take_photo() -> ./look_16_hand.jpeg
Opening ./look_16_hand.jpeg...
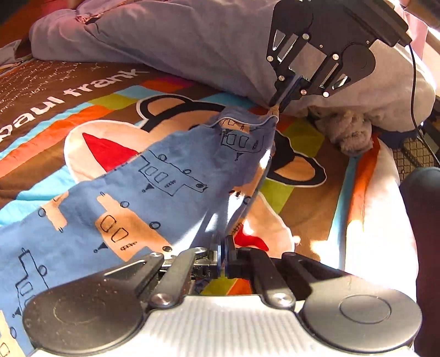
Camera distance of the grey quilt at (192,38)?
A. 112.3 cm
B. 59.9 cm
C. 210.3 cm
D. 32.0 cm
D.

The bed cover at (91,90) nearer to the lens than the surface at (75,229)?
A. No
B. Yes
A.

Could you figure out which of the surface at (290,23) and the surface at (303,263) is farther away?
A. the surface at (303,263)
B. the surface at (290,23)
B.

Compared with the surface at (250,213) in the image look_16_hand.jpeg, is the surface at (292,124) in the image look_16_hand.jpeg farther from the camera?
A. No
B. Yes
B.

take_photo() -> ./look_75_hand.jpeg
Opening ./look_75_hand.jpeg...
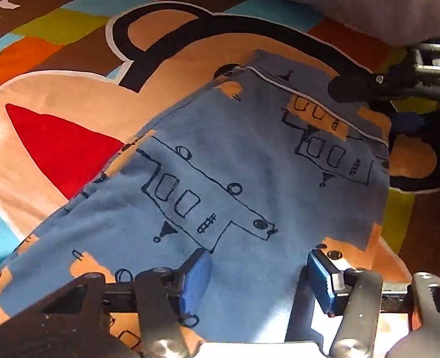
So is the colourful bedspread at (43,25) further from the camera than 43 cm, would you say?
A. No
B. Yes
A.

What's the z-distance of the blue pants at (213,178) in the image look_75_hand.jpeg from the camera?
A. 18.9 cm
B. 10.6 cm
A.

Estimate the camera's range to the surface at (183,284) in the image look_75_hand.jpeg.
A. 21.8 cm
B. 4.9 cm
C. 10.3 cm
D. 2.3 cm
C.

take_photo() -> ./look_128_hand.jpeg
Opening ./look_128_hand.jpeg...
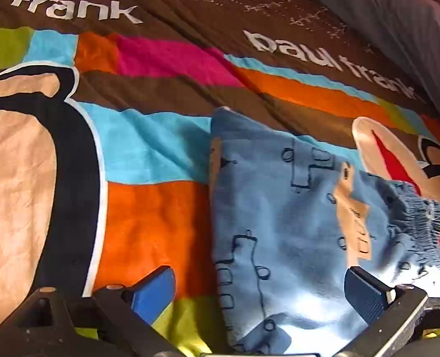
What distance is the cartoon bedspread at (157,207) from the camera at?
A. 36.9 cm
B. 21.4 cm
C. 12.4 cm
B.

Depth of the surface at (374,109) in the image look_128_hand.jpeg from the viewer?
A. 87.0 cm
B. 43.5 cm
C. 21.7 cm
B.

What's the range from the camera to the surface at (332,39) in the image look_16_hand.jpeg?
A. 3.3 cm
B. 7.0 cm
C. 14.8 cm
C.

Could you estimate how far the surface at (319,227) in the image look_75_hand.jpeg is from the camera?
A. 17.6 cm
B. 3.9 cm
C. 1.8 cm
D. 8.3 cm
A.

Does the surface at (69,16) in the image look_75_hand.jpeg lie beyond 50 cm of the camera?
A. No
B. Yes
A.

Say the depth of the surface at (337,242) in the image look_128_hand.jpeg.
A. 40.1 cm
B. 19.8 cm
B.

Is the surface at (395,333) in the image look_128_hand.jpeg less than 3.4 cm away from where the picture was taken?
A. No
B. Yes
A.

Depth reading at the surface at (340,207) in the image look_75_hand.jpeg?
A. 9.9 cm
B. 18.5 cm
B.

